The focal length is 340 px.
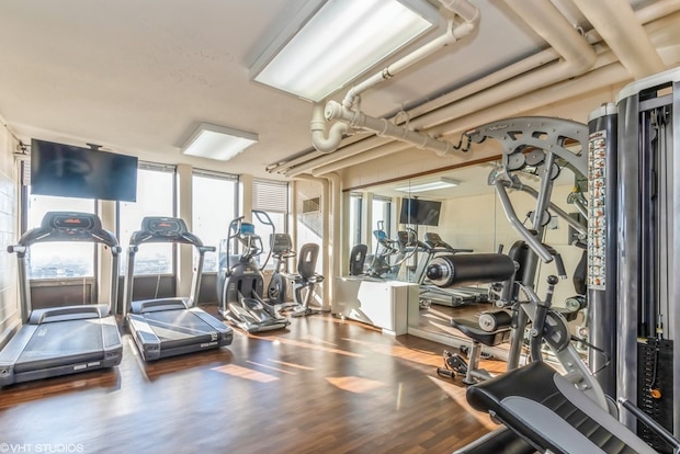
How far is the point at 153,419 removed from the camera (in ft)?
7.69

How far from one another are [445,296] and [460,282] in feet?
16.2

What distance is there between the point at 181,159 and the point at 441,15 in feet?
16.3

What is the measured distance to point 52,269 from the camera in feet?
16.9

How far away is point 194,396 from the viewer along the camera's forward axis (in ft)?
8.85

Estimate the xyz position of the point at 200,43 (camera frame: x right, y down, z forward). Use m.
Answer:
(-0.95, -1.25, 2.30)

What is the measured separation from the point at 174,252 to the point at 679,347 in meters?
6.56

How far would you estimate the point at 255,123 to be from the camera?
3877mm

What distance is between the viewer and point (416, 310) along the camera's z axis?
4.69 m

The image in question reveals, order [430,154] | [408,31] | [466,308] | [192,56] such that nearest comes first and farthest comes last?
[408,31] < [192,56] < [430,154] < [466,308]

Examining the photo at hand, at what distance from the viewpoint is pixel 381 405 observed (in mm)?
2589

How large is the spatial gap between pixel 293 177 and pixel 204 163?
1593 mm

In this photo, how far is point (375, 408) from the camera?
8.33 feet

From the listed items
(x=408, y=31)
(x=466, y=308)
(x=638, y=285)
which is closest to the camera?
(x=638, y=285)

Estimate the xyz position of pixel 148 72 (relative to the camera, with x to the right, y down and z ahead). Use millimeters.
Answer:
(-1544, -1242, 2727)

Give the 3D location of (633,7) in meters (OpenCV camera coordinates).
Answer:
(1.62, -1.21, 1.87)

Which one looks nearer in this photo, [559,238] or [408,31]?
[408,31]

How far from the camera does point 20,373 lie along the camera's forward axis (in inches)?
111

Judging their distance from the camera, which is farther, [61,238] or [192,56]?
[61,238]

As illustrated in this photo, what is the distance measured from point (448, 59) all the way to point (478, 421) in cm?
263

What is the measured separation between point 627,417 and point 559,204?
2.54 meters

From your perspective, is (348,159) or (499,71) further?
(348,159)

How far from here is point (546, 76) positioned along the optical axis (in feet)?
7.71
